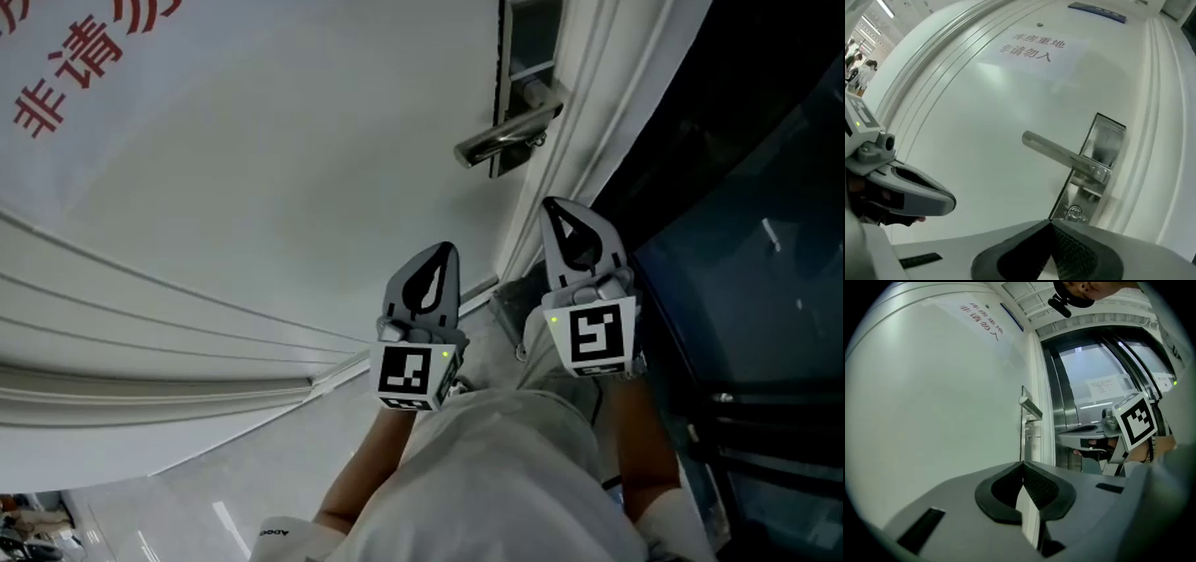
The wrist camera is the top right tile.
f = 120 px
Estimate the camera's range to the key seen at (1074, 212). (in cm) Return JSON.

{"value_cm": 16.8}

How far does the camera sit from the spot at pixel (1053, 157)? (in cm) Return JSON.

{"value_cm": 16.3}

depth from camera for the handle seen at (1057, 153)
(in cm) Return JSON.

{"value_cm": 15.7}

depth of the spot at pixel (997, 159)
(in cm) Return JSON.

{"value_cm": 25.3}

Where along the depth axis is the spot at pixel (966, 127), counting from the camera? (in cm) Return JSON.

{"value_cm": 30.0}

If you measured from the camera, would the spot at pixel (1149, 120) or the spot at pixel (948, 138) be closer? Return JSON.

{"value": "spot at pixel (1149, 120)"}

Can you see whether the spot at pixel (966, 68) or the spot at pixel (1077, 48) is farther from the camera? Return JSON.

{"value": "spot at pixel (966, 68)"}

